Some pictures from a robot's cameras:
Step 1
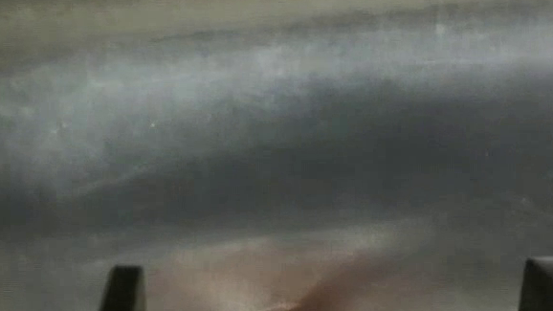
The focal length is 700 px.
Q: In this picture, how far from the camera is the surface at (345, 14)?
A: Roughly 23.1 cm from the viewpoint.
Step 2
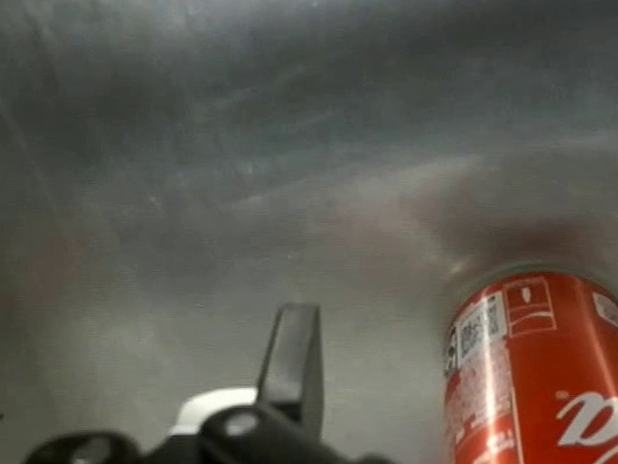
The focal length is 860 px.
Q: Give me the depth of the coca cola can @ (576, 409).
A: 17.6 cm.
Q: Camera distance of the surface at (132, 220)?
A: 23.7 cm.
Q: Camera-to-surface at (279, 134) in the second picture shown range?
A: Its depth is about 22.4 cm.
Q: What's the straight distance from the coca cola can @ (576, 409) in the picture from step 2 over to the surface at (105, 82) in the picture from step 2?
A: 13.7 cm or so.
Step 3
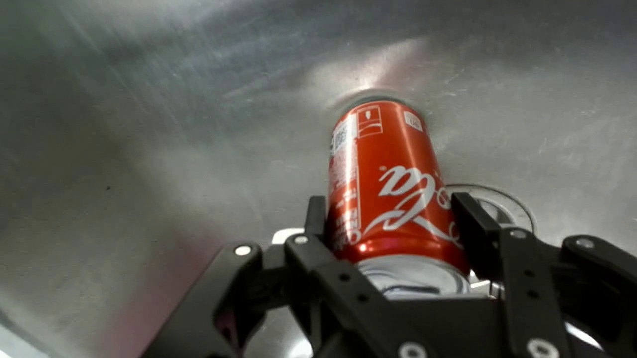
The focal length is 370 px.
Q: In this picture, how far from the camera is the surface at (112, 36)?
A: Approximately 17.0 cm.
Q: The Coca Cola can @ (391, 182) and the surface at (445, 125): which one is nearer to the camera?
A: The Coca Cola can @ (391, 182) is nearer.
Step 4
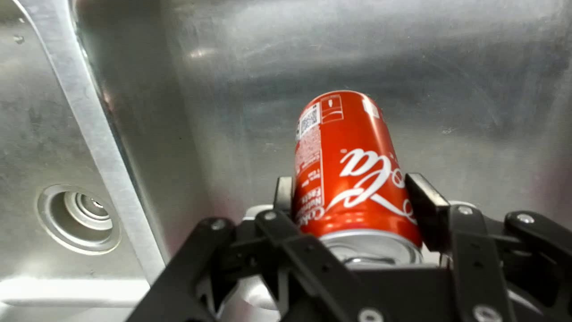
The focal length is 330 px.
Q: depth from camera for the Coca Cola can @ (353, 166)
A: 13.7 cm or so.
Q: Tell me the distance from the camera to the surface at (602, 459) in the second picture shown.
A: 16.3 cm or so.
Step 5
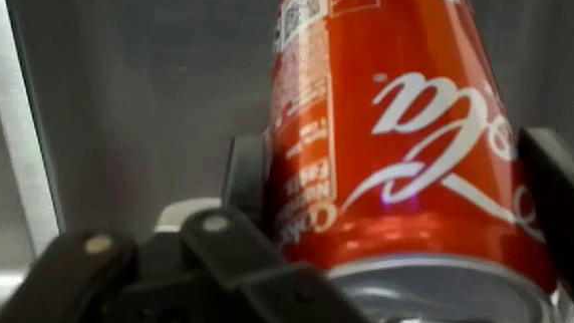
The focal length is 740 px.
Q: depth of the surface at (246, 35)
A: It's 55.0 cm away.
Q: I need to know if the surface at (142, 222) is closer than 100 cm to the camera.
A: Yes.
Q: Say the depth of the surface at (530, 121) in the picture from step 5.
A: The surface at (530, 121) in the picture from step 5 sits about 56.0 cm away.
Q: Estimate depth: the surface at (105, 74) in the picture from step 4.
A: I'd estimate 19.7 cm.
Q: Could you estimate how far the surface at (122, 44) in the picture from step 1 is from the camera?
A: About 22.7 cm.
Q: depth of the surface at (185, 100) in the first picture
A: 23.5 cm or so.
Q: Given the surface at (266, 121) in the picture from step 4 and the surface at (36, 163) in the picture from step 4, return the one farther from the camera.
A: Farther: the surface at (36, 163) in the picture from step 4
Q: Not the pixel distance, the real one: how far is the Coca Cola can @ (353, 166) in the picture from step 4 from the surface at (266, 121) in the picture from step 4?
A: Somewhere around 19.7 cm.
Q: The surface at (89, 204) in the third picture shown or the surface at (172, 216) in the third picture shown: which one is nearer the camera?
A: Going with the surface at (89, 204) in the third picture shown.
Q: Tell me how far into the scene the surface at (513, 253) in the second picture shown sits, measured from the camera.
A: 23.1 cm from the camera.
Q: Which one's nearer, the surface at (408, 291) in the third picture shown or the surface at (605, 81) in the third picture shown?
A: I'd say the surface at (408, 291) in the third picture shown.
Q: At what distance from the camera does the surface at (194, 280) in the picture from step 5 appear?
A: It's about 11.7 cm away.
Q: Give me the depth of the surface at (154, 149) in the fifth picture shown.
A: About 60.4 cm.
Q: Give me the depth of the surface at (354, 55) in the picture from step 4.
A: Somewhere near 28.5 cm.
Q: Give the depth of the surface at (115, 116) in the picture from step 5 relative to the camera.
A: Maybe 58.4 cm.
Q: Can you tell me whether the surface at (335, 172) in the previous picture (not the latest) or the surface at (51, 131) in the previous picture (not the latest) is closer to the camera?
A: The nearer one is the surface at (335, 172) in the previous picture (not the latest).
